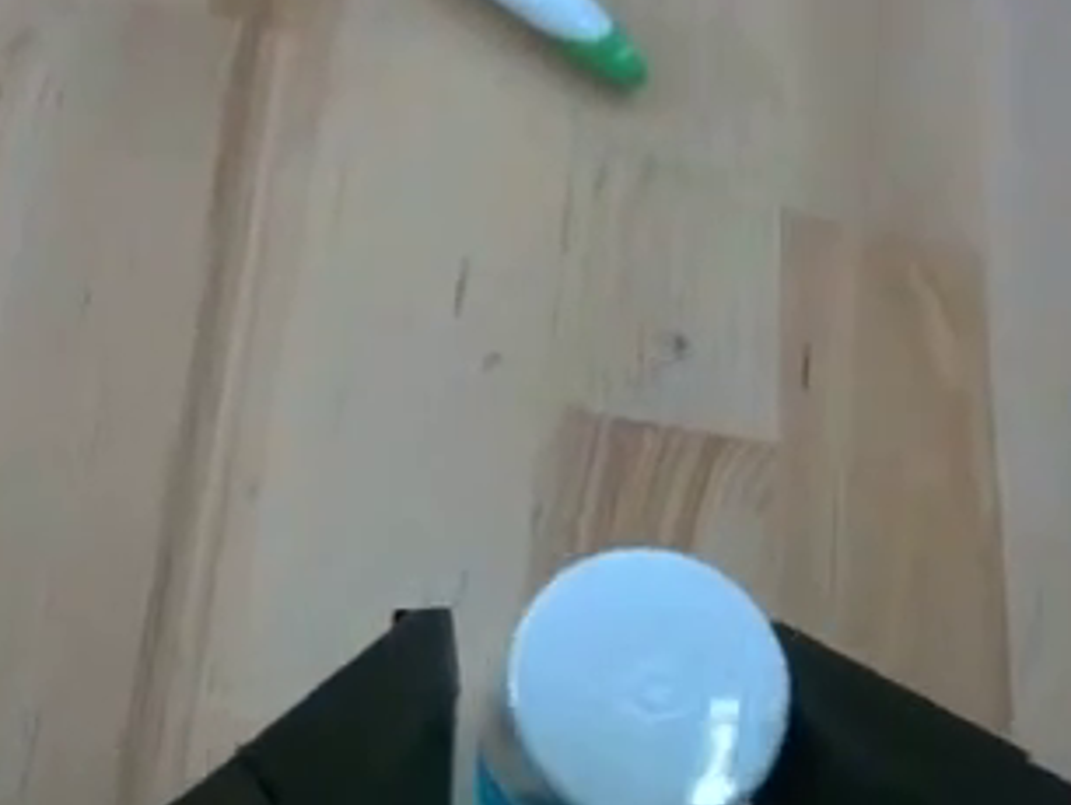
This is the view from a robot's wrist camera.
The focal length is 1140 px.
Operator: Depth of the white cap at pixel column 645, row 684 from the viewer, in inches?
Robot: I'd estimate 3 inches.
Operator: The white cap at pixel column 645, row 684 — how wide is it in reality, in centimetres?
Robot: My estimate is 2 centimetres.
